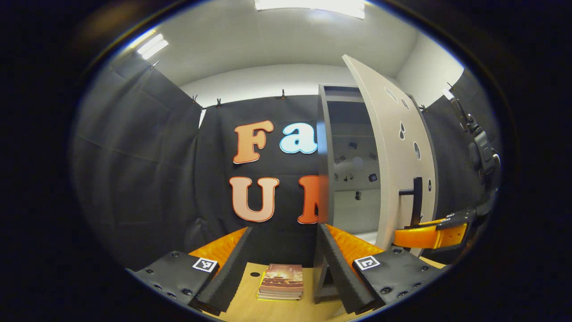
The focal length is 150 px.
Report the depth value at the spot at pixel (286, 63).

roughly 178.7 cm

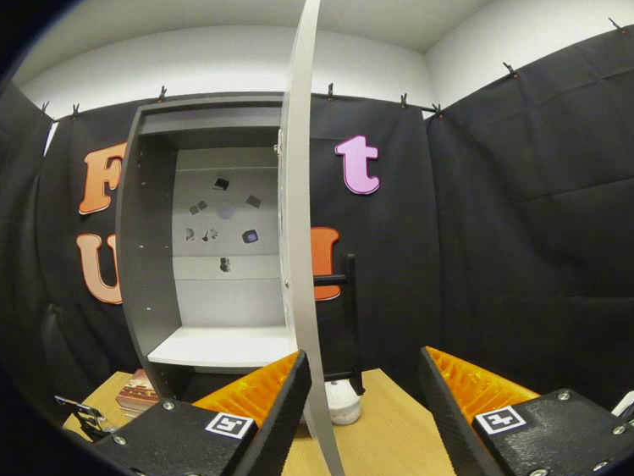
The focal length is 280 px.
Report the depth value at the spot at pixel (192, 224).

roughly 62.3 cm

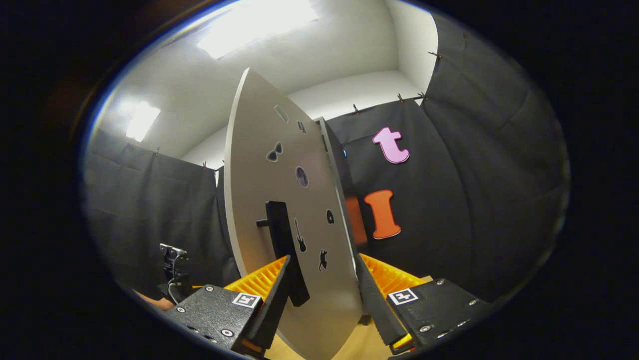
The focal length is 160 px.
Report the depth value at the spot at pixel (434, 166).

roughly 58.7 cm

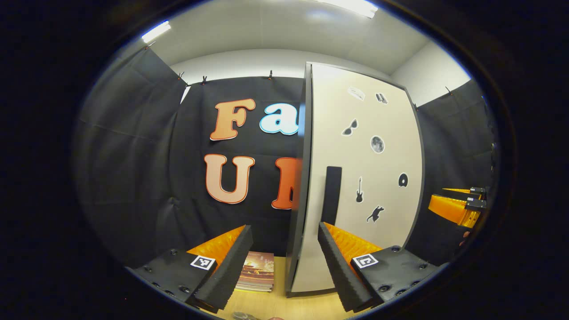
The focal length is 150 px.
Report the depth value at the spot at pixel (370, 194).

roughly 26.5 cm

